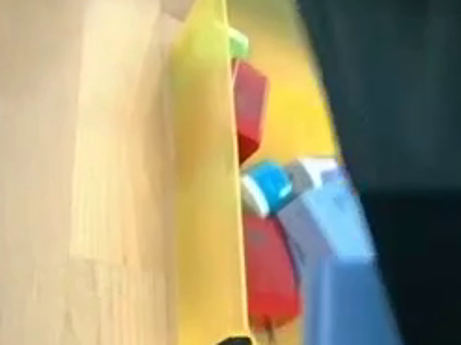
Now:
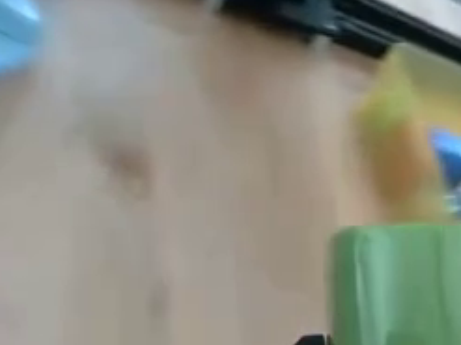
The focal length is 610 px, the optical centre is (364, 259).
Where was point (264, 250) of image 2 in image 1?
out of view
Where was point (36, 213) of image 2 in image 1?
out of view
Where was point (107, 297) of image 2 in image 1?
out of view
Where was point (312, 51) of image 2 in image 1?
out of view
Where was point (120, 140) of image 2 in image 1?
out of view
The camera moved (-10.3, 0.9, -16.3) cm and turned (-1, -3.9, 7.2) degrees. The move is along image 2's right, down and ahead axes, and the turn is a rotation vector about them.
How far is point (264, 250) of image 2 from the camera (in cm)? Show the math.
In image 1: out of view, so can't triangulate
Depth ≈ 40.0 cm
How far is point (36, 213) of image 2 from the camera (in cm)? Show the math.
In image 1: out of view, so can't triangulate
Depth ≈ 31.9 cm
